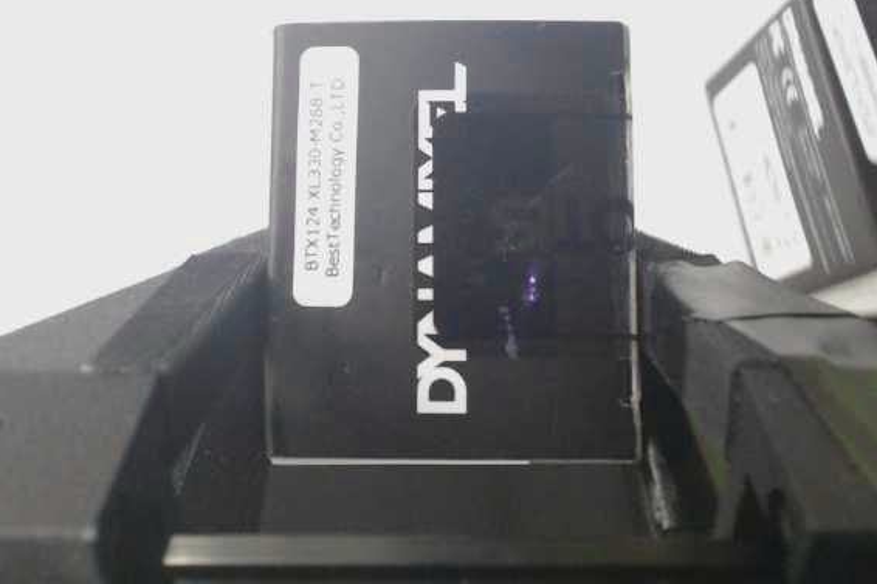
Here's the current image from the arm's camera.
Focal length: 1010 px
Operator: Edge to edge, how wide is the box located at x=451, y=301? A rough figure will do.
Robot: Roughly 45 millimeters.
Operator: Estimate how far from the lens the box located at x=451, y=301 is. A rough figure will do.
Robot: Estimated at 125 millimeters.
